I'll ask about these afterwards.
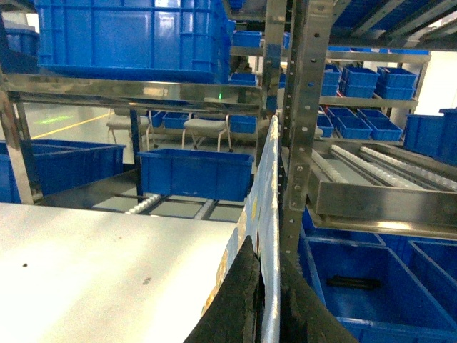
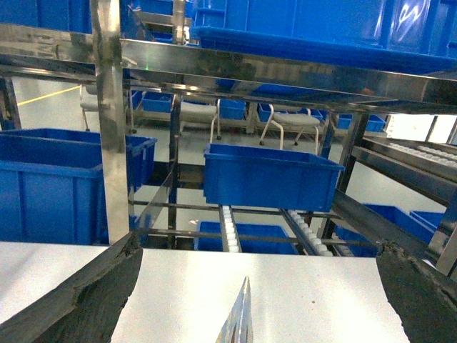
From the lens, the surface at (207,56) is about 0.39 m away.
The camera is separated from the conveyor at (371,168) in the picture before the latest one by 0.91 m.
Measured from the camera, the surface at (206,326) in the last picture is 0.40 m away.
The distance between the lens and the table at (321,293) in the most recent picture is 0.47 m.
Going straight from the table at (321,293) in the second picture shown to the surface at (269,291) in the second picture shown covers 0.09 m.
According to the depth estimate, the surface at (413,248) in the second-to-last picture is 1.17 m from the camera.
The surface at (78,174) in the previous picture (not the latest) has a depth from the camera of 1.13 m.
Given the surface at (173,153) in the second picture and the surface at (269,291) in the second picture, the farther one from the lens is the surface at (173,153) in the second picture.
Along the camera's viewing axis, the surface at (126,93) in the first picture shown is 0.64 m out.
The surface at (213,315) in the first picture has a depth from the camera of 0.06 m.
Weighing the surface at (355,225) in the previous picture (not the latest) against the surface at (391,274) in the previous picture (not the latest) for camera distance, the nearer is the surface at (355,225) in the previous picture (not the latest).
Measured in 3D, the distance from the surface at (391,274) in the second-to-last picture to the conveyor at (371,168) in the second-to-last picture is 0.45 m.
